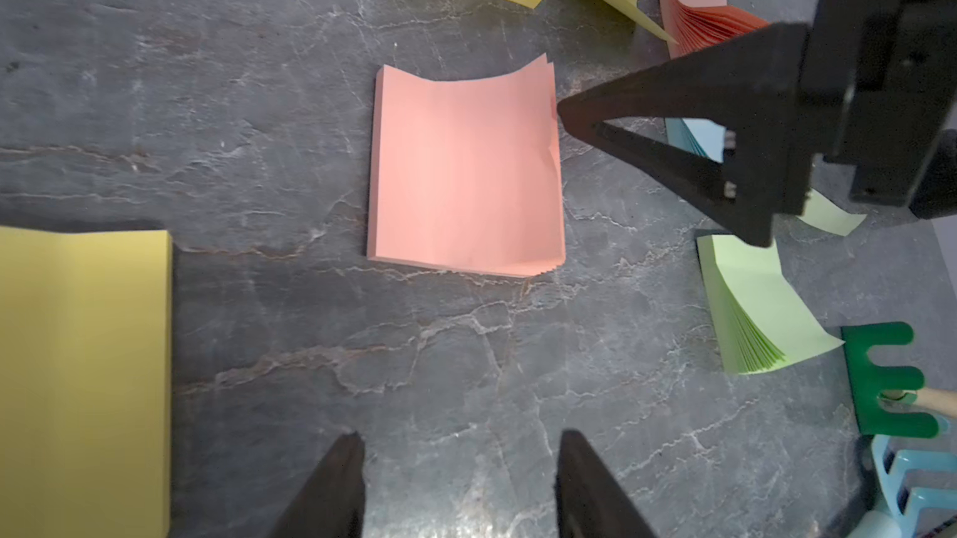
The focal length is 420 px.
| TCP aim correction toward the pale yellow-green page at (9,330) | 4.2 in left, 0.8 in up |
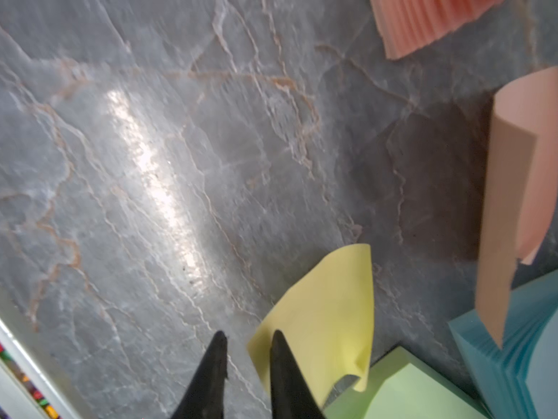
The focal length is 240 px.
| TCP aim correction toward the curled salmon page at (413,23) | 2.2 in right, 4.1 in up |
